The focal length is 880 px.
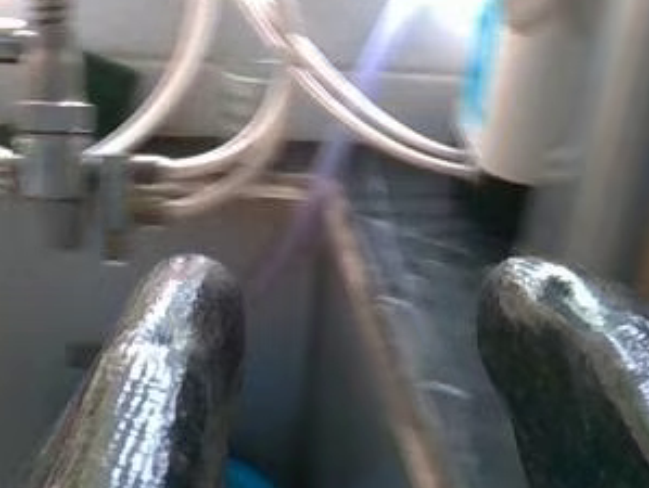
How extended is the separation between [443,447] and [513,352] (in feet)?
0.56

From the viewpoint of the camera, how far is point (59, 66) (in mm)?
271

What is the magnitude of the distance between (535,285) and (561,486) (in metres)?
0.02

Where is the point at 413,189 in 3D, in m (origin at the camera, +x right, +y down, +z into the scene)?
(0.043, -0.027, 0.430)

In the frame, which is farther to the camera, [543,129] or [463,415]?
[543,129]

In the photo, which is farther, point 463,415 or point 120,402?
point 463,415

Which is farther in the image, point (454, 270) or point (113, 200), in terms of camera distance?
point (454, 270)

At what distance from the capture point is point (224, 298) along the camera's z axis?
3.51 inches

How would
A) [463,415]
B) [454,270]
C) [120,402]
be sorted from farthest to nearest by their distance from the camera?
1. [454,270]
2. [463,415]
3. [120,402]

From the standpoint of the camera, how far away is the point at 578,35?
0.33 meters

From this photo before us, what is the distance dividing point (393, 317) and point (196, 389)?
0.831 ft

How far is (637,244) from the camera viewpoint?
0.927ft

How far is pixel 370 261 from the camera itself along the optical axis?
0.36 metres

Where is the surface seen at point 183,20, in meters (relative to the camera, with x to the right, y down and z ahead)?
(-0.072, -0.114, 0.435)

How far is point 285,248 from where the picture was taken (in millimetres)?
441

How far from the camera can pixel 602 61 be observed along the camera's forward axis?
286mm

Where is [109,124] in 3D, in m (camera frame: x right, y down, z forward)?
(-0.110, -0.061, 0.435)

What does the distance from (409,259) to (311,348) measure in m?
0.10

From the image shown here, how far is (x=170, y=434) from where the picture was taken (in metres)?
0.07

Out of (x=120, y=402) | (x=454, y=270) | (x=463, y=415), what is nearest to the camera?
(x=120, y=402)

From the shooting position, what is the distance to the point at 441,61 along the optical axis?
1.477 feet

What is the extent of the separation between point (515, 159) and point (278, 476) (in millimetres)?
232
